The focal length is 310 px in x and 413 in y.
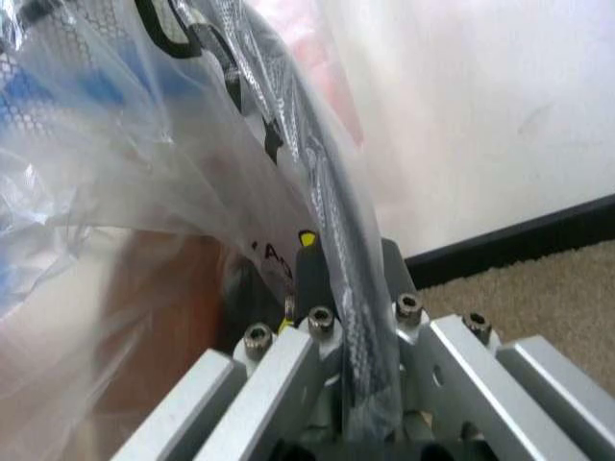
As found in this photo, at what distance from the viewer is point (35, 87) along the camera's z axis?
13.9 centimetres

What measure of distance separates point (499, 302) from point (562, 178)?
0.435 ft

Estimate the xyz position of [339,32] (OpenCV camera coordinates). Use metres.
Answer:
(0.035, -0.151, 0.311)

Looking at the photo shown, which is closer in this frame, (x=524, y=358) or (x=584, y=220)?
(x=524, y=358)

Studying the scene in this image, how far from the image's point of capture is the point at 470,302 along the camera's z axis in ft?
1.386

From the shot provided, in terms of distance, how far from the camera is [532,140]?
34.1cm

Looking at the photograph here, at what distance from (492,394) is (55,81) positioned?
184 mm

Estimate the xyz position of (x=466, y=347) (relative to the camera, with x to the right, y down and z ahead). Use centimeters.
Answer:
(3.9, 2.1, 7.4)

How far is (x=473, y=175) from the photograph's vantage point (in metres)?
0.369

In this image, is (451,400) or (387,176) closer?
(451,400)

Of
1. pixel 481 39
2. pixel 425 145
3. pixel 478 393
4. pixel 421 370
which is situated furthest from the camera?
pixel 425 145

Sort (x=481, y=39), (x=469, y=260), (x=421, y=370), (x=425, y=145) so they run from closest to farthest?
1. (x=421, y=370)
2. (x=481, y=39)
3. (x=425, y=145)
4. (x=469, y=260)

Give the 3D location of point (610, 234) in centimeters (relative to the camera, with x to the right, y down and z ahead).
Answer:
(37.6, 0.2, 37.9)

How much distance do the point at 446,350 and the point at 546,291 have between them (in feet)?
1.346

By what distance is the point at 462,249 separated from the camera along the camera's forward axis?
42.1 cm

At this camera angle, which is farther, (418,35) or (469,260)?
(469,260)

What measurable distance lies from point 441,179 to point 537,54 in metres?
0.127

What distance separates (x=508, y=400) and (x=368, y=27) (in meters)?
0.302

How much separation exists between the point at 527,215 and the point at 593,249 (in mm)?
88

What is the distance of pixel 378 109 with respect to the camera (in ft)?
1.129

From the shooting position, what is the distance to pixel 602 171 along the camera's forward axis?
34.9 cm

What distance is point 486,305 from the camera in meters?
0.408

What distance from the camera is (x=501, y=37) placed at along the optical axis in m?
0.296
